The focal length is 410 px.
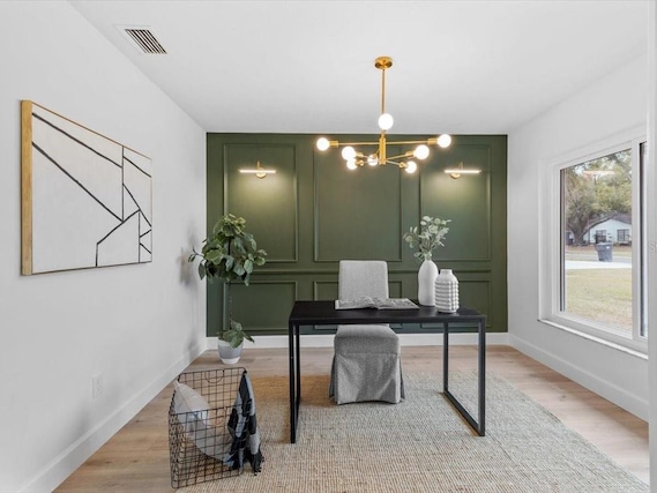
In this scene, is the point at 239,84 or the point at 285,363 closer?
the point at 239,84

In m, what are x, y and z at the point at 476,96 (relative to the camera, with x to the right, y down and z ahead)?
(1.29, -1.31, 3.55)

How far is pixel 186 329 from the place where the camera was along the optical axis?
407 cm

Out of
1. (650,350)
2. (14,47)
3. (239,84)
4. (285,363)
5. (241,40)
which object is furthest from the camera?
(285,363)

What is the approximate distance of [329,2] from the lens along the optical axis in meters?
2.18

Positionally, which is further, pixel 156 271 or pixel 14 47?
pixel 156 271

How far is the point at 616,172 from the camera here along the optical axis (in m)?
3.19

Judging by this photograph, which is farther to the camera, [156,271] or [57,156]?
[156,271]

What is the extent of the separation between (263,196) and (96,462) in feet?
10.1

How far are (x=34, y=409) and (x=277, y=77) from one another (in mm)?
2576

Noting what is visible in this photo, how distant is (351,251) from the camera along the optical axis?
188 inches

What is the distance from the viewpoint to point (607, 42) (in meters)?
2.57

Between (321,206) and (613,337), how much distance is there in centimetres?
305

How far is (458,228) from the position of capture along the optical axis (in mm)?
4800

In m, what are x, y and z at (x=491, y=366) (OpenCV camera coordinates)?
(1.57, 1.16, 3.93)

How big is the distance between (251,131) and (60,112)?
2.65 m

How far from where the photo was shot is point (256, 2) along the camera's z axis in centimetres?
219

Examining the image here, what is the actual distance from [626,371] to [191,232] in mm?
3931

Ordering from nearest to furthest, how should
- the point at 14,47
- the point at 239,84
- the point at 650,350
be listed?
the point at 650,350
the point at 14,47
the point at 239,84

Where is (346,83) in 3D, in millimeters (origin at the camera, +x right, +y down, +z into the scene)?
(147, -1289, 3242)

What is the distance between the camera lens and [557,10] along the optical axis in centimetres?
224

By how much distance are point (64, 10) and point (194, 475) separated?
2.49 m

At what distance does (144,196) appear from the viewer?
303cm
